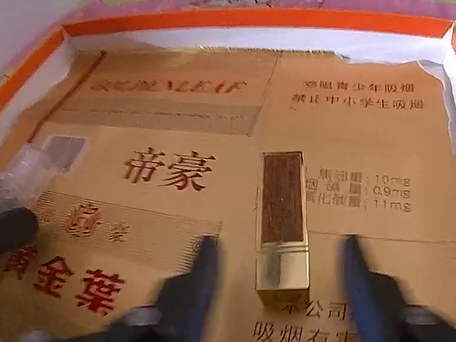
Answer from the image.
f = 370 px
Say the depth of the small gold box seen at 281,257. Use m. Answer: It's 0.123 metres away.
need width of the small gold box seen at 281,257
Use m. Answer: It measures about 0.017 metres.
